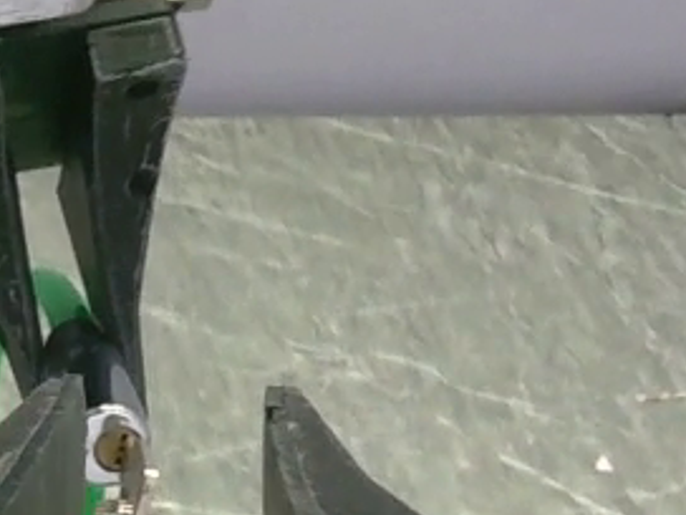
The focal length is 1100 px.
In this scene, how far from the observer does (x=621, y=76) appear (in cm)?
98.7

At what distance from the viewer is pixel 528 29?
910 mm

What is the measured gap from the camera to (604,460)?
2.346 feet

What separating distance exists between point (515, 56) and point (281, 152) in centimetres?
23.0

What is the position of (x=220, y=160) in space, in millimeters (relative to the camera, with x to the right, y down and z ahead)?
(-93, -72, 807)

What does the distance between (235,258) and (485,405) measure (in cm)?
19.1

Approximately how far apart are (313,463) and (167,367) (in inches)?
22.57

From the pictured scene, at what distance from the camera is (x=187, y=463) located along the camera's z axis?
62.9cm

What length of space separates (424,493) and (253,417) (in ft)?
0.37

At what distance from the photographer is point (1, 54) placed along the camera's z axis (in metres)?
0.23

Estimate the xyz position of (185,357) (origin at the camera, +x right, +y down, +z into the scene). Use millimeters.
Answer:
(-100, 62, 679)

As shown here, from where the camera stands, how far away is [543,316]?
78.7 cm

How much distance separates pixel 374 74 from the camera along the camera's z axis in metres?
0.90

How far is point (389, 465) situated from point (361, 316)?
115 millimetres

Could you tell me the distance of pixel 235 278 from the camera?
0.73m

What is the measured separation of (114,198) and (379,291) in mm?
506

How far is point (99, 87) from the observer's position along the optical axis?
0.23 m

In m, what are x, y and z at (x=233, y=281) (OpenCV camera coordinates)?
(-0.076, 0.016, 0.733)
